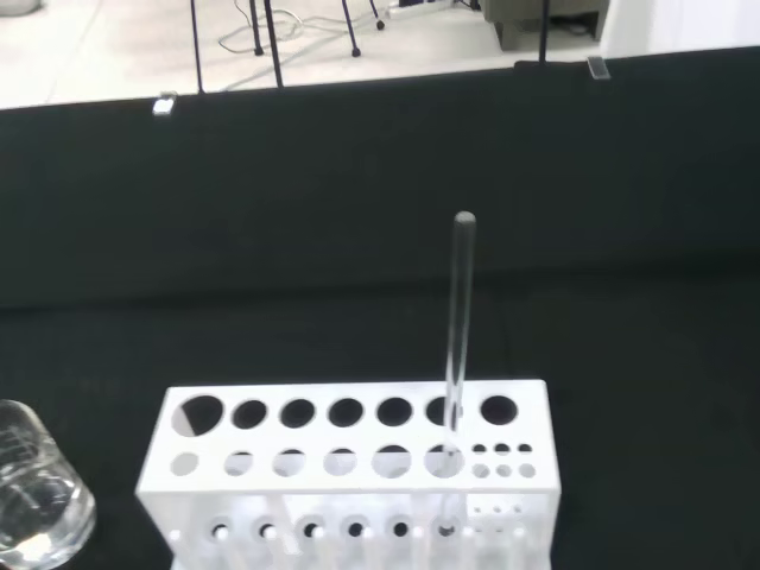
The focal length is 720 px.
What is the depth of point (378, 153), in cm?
74.9
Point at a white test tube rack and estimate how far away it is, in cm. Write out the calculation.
Location: (356, 457)
Edge pixels: (140, 474), (558, 474)
Span in pixels = 558 - 140 = 418 px
Actual span ≈ 22.7 cm
Distance from the camera = focal length * actual span / span in pixels = 720 * 22.7 / 418 = 39.1 cm
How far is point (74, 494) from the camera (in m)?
0.457
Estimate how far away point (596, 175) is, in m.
0.694
